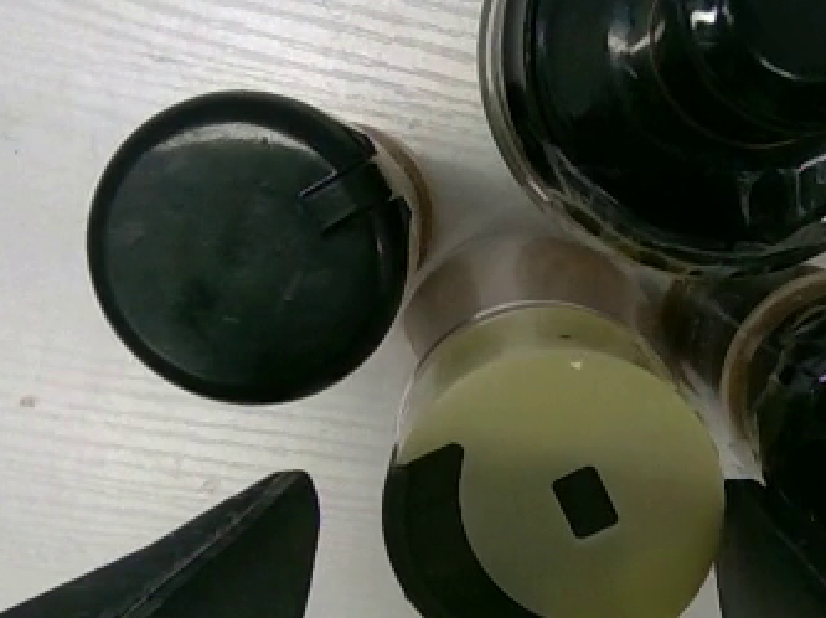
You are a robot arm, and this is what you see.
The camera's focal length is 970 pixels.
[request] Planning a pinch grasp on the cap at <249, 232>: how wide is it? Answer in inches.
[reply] 1.6in
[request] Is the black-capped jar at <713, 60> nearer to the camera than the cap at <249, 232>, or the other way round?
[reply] the black-capped jar
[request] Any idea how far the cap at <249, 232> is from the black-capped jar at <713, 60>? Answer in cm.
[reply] 6.2cm
